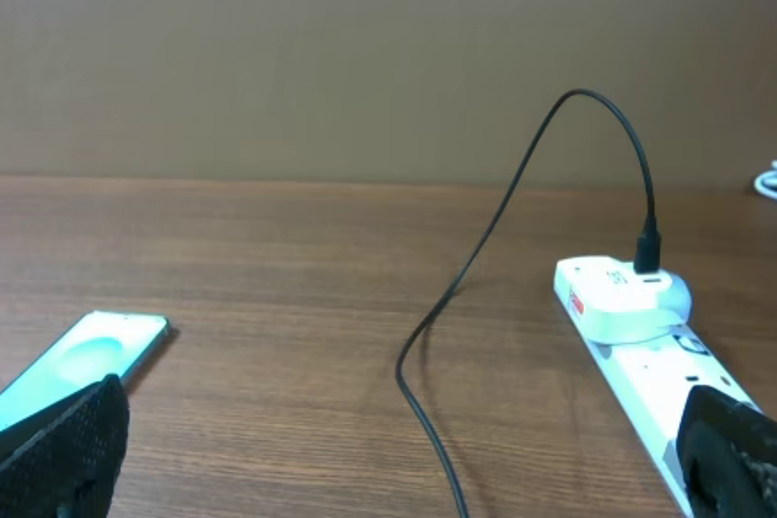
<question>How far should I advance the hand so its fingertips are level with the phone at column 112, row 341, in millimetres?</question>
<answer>around 245 mm</answer>
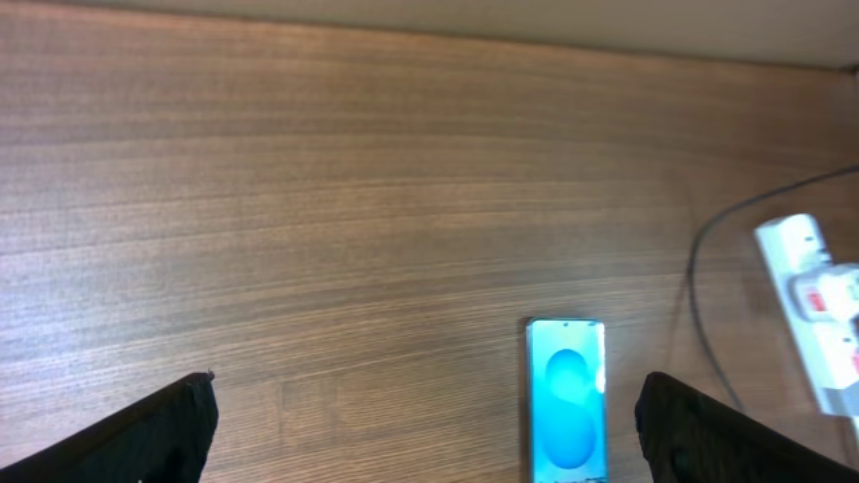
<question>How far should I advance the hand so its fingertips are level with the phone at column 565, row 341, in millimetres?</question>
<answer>around 225 mm</answer>
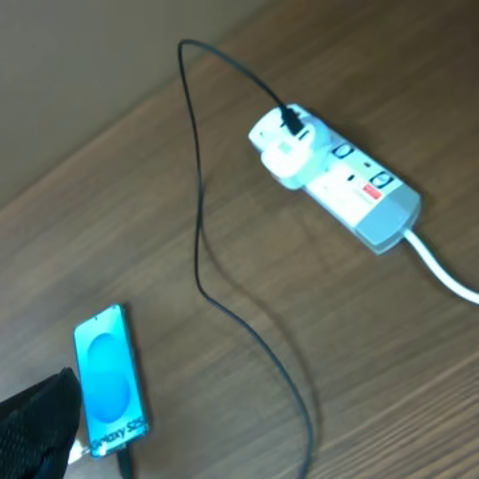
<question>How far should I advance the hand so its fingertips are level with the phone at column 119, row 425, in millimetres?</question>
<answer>around 235 mm</answer>
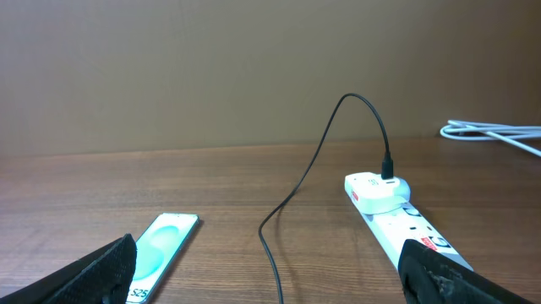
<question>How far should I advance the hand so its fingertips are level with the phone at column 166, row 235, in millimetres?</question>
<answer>around 224 mm</answer>
